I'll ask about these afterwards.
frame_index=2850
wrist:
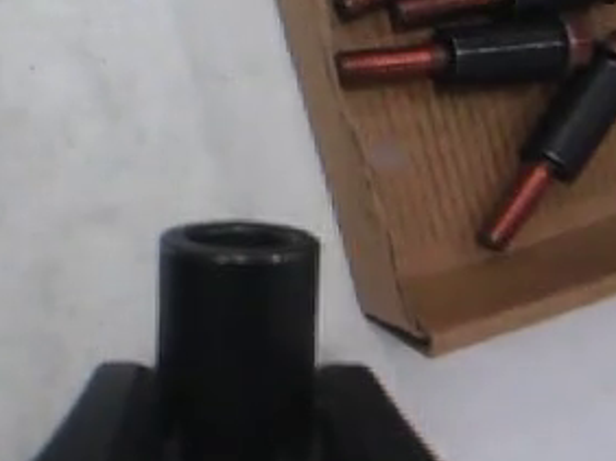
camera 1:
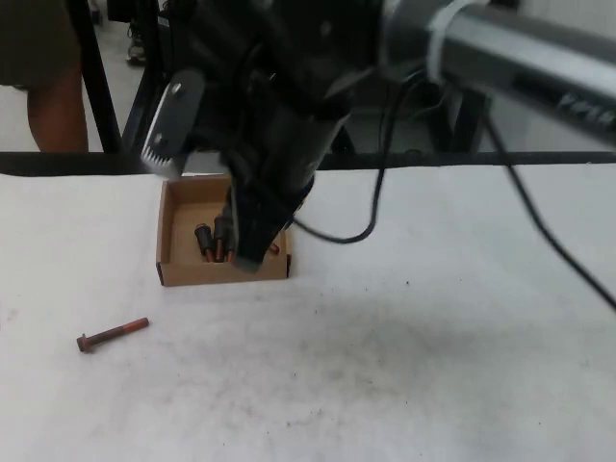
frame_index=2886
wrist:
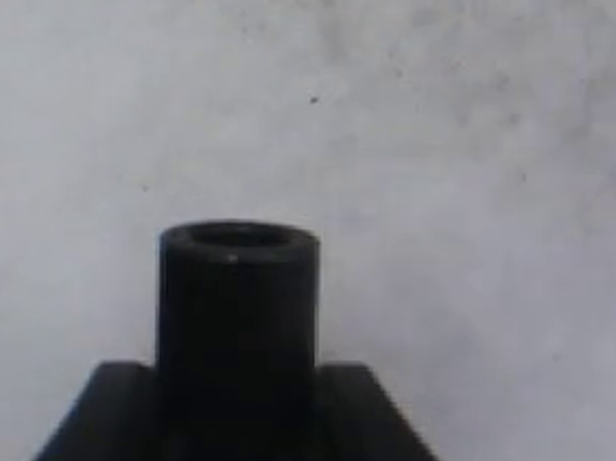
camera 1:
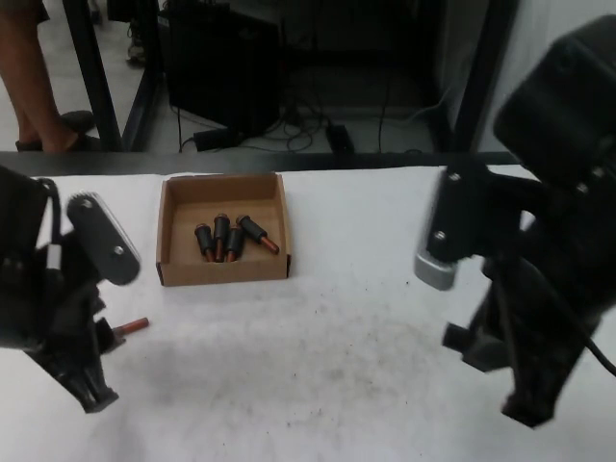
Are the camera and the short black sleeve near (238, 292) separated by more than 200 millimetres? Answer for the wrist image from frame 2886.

No.

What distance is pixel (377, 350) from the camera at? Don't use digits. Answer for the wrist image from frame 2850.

Three hundred eight millimetres.

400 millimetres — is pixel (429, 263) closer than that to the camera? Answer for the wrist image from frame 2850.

Yes.

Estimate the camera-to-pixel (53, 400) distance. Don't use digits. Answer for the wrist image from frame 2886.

Two hundred eighty-seven millimetres.

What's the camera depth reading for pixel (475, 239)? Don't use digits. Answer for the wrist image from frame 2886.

Three hundred millimetres.

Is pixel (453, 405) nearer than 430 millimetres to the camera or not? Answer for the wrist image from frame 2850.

Yes.

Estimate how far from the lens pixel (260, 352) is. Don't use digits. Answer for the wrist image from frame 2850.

One hundred thirteen millimetres.

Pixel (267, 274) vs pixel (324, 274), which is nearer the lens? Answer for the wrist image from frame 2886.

Pixel (267, 274).

